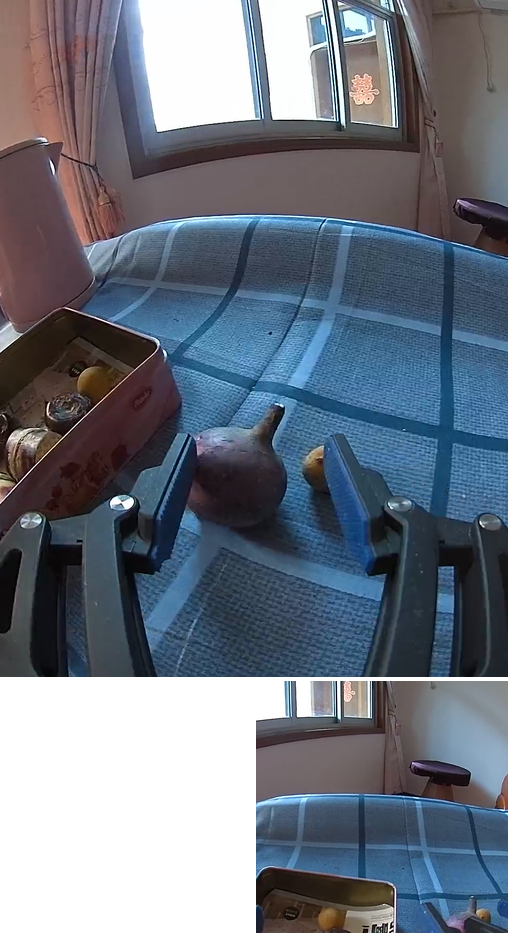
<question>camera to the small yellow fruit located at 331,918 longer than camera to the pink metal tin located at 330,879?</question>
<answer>no</answer>
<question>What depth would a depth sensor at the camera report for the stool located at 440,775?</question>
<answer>roughly 198 centimetres</answer>
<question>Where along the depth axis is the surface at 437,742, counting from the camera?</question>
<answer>roughly 242 centimetres</answer>
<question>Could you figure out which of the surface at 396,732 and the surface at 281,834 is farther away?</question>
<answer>the surface at 396,732</answer>
